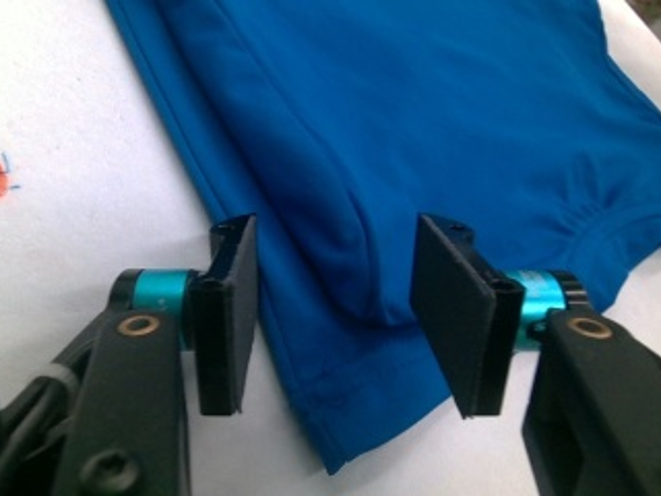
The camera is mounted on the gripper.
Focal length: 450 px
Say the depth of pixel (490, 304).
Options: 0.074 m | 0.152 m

0.074 m

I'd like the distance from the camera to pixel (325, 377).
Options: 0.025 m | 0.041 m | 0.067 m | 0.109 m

0.109 m

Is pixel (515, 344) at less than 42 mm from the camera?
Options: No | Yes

No

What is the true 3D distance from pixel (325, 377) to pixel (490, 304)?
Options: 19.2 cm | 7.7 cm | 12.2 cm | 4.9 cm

4.9 cm

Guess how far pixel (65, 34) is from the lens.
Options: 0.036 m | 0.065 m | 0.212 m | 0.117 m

0.117 m

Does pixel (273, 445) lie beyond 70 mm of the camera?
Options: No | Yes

Yes

